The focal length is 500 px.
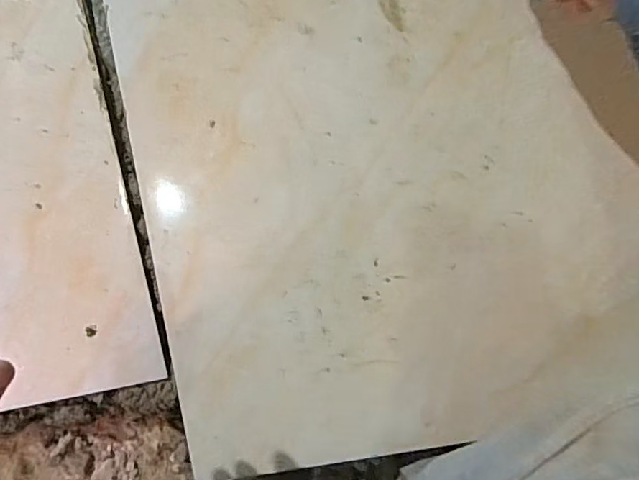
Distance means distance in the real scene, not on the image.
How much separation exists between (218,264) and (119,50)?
22.7 centimetres

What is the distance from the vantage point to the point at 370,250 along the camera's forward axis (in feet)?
1.612

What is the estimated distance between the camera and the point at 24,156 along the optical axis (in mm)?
463

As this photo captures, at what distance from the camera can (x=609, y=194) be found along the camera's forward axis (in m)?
0.510

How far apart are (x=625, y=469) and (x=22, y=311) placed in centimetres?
48.5

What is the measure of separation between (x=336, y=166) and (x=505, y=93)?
0.170 metres

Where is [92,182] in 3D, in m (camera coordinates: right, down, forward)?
(-0.224, -0.056, 0.467)

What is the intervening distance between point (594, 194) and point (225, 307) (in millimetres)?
365

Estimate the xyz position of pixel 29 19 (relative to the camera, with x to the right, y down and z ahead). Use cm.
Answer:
(-28.4, -21.5, 46.1)

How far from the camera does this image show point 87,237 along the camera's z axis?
46.6 centimetres

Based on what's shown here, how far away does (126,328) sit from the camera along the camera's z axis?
0.477m

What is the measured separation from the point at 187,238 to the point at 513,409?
1.144 ft

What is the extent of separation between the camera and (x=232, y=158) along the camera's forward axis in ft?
1.560

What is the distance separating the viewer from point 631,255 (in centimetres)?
51.5

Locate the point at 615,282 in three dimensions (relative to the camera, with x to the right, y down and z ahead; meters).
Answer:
(0.276, 0.041, 0.515)

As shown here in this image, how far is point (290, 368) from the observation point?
19.16 inches

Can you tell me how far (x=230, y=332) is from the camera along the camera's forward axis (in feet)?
1.568

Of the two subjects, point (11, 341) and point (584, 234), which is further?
point (584, 234)

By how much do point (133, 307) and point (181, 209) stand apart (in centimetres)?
10.9
